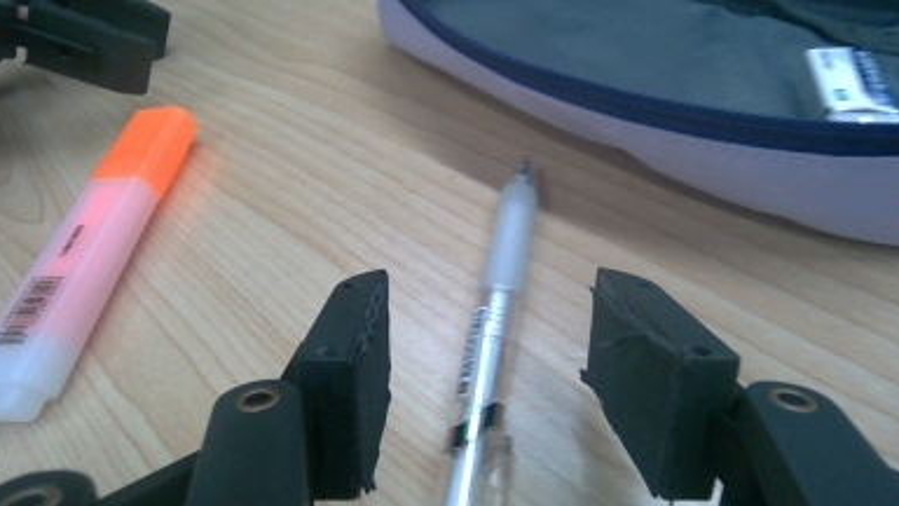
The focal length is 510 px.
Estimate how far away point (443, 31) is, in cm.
15.9
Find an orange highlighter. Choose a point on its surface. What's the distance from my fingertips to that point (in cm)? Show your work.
Where the fingertips would meet: pixel (488, 310), depth ~ 11.2 cm
Orange highlighter: pixel (17, 368), depth ~ 13.3 cm
Forward = object depth - fingertip depth = 13.3 - 11.2 = 2.1 cm
Right of the fingertips ~ -12.2 cm
Down from the fingertips ~ 1.7 cm
Total distance = sqrt(forward**2 + right**2 + down**2) = sqrt(2.1**2 + (-12.2)**2 + 1.7**2) = 12.5 cm
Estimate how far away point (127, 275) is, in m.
0.167
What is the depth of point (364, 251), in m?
0.158
